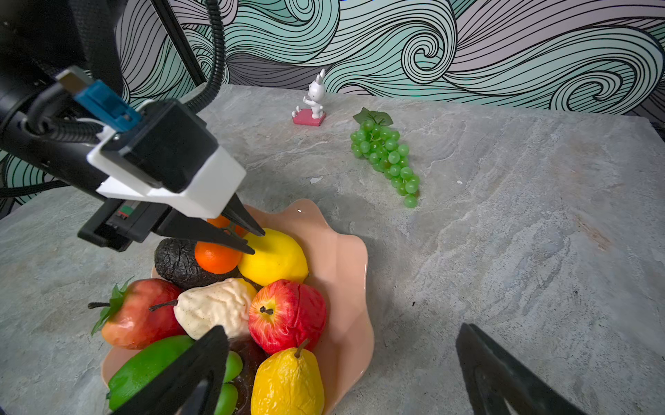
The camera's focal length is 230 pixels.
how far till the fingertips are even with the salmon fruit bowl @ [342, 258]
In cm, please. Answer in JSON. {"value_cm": 15.3}
